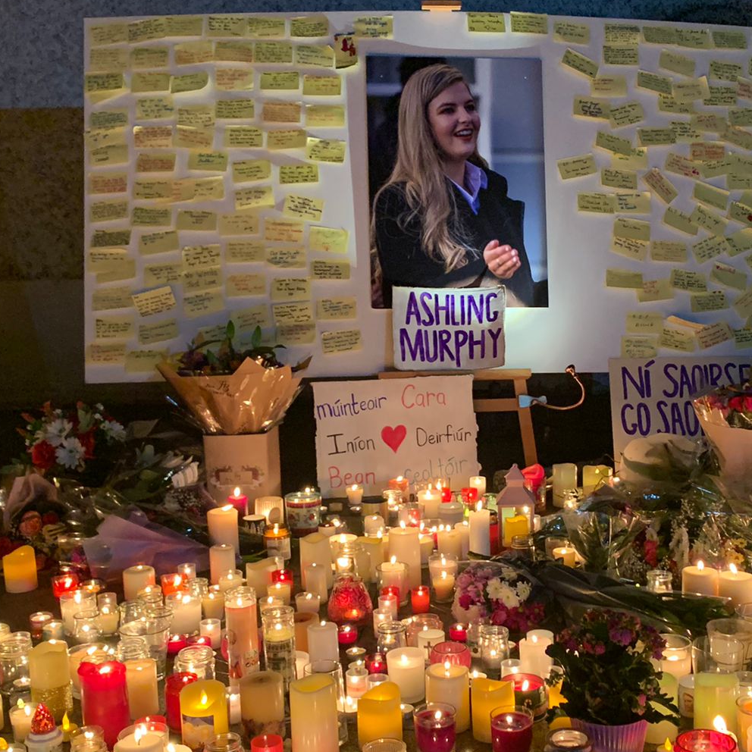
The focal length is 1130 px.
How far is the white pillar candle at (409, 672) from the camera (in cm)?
297.3
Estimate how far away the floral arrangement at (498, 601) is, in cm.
324.0
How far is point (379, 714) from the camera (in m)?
2.66
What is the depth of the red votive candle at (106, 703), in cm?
273.4
